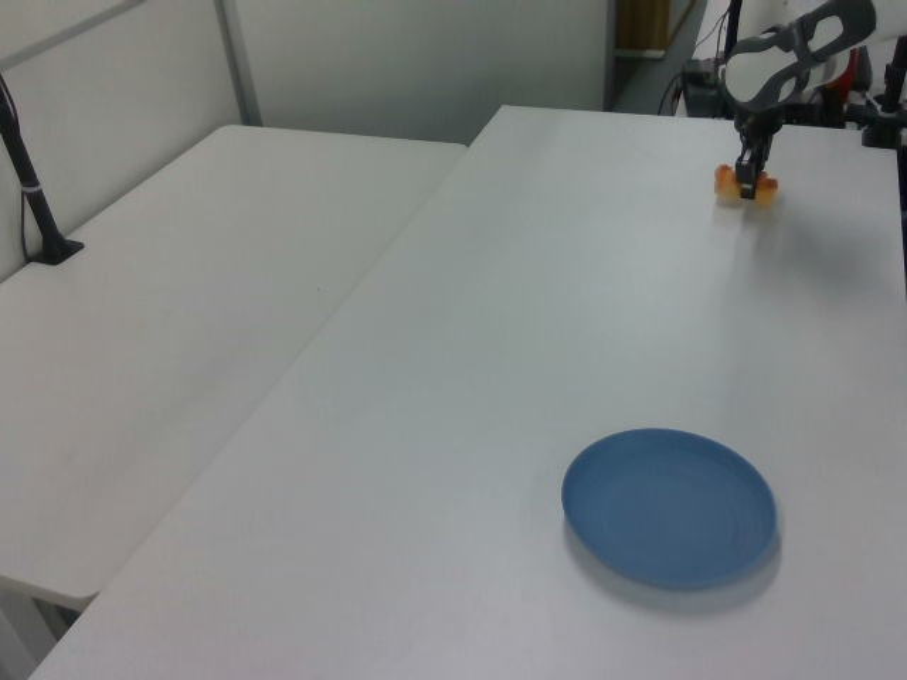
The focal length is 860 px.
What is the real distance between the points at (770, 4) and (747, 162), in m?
0.250
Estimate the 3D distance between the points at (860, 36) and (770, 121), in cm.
32.3
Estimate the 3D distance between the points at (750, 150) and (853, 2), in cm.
38.4
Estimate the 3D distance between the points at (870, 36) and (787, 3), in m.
0.218
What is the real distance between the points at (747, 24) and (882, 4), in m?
0.277
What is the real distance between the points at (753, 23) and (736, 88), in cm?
12.6
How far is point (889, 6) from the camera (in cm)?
101.0
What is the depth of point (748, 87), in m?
1.197
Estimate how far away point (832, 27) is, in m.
1.060
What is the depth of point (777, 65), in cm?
114.9
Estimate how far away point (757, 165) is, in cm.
143.0
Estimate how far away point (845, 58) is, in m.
1.211
